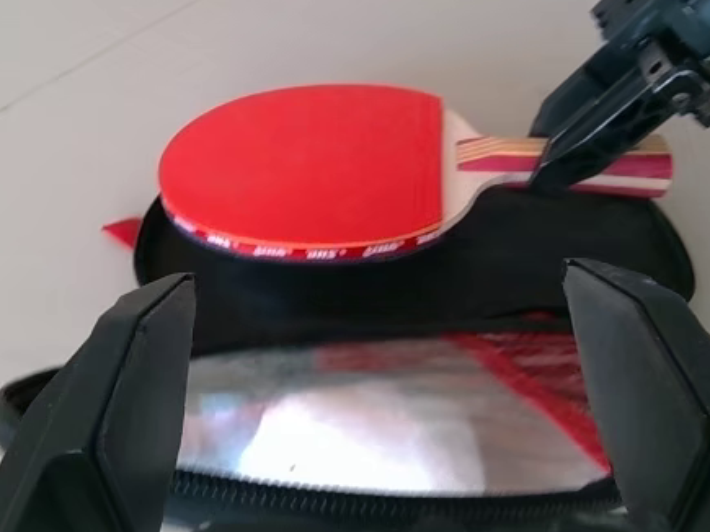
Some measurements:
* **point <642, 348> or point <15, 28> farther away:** Point <15, 28>.
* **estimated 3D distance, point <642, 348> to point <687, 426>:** 1.6 centimeters.
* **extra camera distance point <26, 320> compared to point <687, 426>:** 22.7 centimeters.
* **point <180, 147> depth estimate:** 32.9 centimeters.
